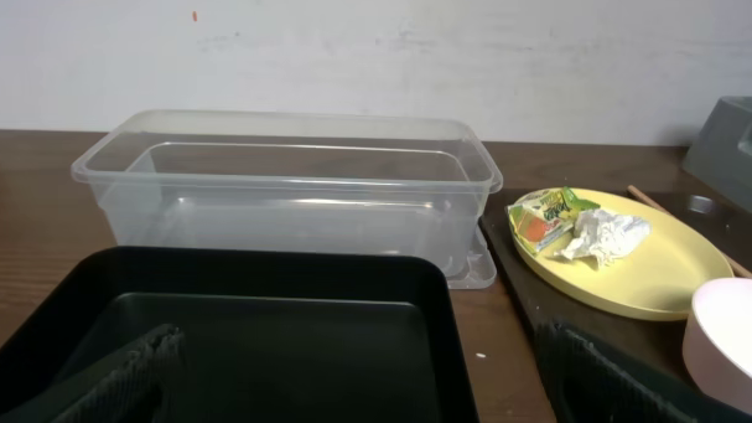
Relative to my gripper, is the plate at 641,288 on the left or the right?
Going by the photo, right.
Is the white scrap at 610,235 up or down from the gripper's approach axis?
Move the gripper down.
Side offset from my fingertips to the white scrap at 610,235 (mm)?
That's 232mm to the right.
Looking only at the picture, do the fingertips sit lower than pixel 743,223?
Yes.
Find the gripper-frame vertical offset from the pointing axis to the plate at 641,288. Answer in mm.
It's 148mm down.
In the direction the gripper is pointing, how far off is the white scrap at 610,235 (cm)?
Around 24.6cm to go.
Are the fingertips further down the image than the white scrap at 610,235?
Yes.
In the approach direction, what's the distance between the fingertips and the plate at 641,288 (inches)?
8.2in in the pointing direction.
